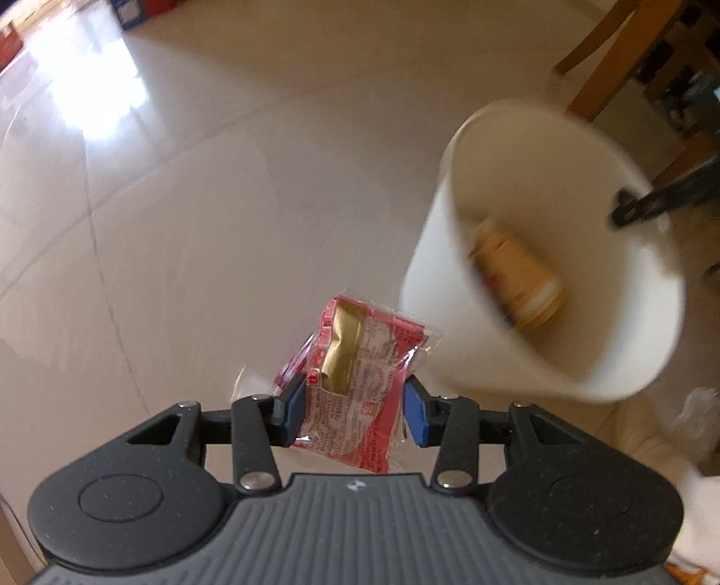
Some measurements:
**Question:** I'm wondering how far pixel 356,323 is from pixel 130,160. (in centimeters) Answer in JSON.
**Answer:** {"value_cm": 58.9}

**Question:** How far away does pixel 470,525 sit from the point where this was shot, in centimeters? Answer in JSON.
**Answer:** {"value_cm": 4.8}

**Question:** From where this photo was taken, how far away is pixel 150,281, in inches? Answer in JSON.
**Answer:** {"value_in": 16.0}

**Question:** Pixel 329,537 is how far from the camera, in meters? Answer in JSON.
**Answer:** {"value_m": 0.046}

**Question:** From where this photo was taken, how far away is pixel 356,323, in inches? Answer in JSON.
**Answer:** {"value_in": 5.3}

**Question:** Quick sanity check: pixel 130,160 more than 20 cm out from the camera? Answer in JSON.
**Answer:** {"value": true}

